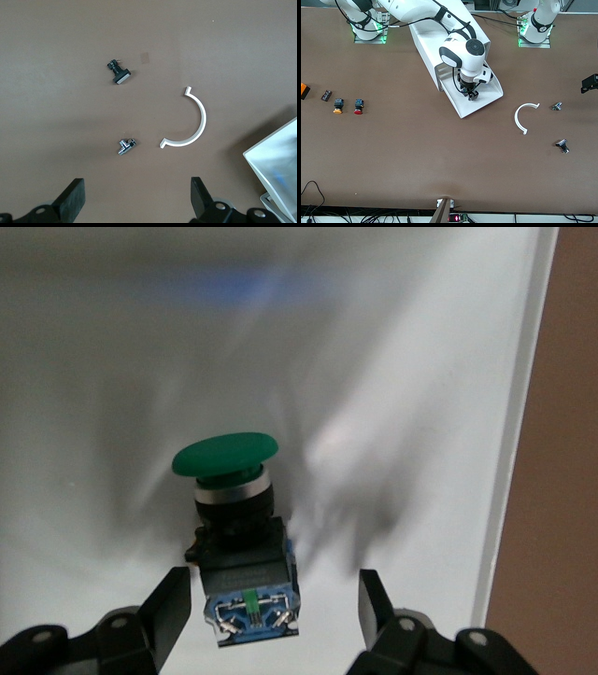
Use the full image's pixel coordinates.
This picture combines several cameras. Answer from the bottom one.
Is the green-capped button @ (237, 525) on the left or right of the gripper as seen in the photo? left
